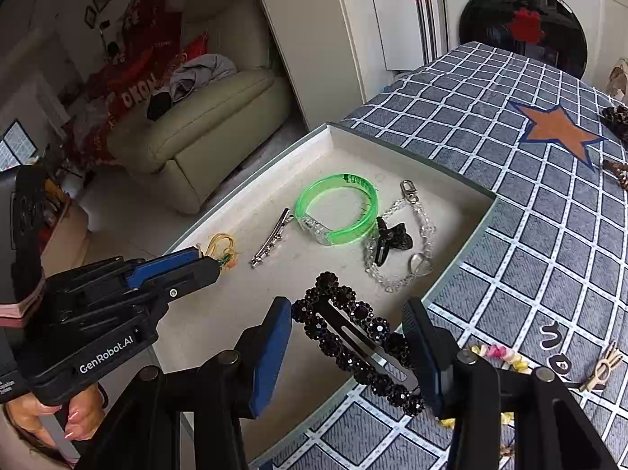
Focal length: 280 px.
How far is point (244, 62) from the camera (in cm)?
95.4
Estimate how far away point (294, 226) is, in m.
0.26
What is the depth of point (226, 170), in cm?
104.0
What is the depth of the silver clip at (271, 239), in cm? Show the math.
Actual size ≈ 6.2 cm
Endpoints: (254, 267), (290, 212)
Size in the image = √((290 - 254)² + (267 - 212)²) = 66 px
Distance = focal length × actual size / size in the image = 280 × 6.2 / 66 = 26.3 cm
